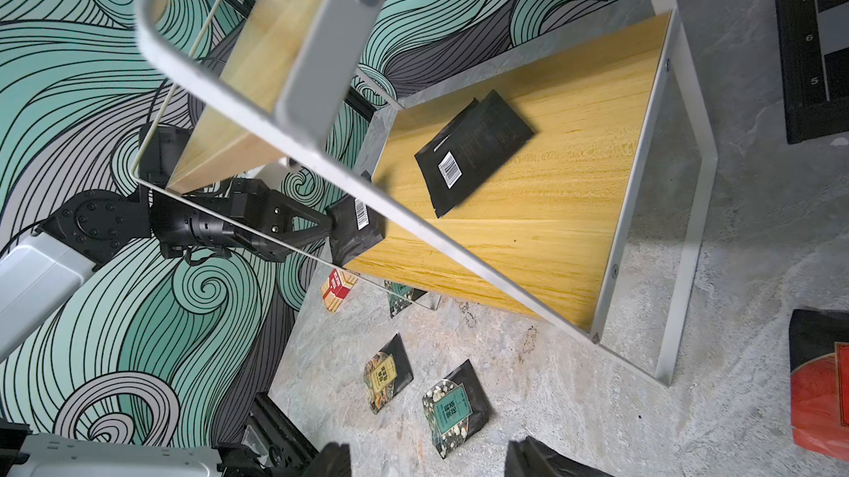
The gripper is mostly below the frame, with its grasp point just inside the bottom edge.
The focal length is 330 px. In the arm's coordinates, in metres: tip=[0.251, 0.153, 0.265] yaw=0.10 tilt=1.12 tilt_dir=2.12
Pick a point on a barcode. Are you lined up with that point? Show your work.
Barcode: at (450, 171)
Going straight down, the gripper lands at: (644, 457)
Offset right in the image: about -0.056 m
Offset up in the image: about 0.201 m
Image right, in the arm's axes = (cos(yaw), sin(yaw)) = (cos(0.10), sin(0.10)) = (0.995, 0.100)
Image up, in the arm's axes = (-sin(yaw), cos(yaw)) = (-0.100, 0.995)
Move = offset right * image right + offset up * image up = -0.056 * (0.995, 0.100) + 0.201 * (-0.100, 0.995) = (-0.076, 0.194) m
Goal = tip + move = (0.251, 0.153) + (-0.076, 0.194) = (0.175, 0.347) m
Distance to move = sqrt((-0.076)^2 + 0.194^2) = 0.208 m
Lined up (within 0.02 m)? 0.208 >= 0.02, so no
